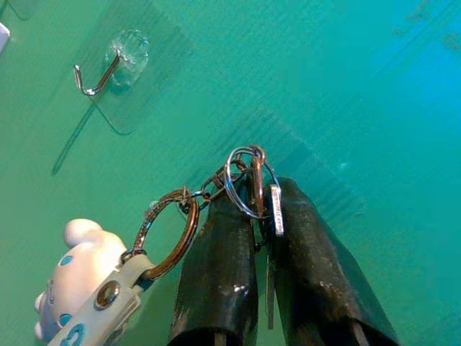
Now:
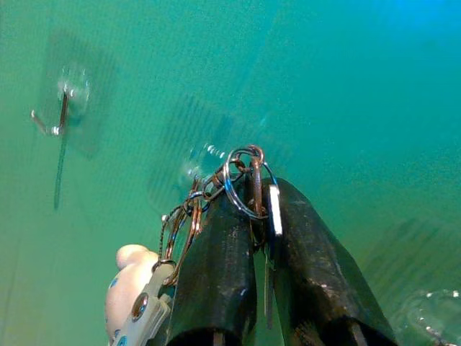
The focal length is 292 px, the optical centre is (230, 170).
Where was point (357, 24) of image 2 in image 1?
out of view
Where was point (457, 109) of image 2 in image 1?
out of view
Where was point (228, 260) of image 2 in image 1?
on the gripper
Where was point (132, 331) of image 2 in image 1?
moved
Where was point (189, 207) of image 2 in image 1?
on the gripper
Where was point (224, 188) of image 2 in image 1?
on the gripper
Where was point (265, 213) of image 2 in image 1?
on the gripper
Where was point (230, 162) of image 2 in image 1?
on the gripper
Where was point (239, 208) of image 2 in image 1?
on the gripper
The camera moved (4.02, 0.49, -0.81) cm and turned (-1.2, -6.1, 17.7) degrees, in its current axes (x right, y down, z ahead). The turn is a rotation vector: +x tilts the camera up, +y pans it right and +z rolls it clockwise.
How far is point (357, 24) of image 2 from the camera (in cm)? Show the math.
Same point in image 1: out of view, so can't triangulate
Depth ≈ 9.5 cm
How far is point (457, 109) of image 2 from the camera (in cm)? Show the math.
Same point in image 1: out of view, so can't triangulate
Depth ≈ 8.6 cm
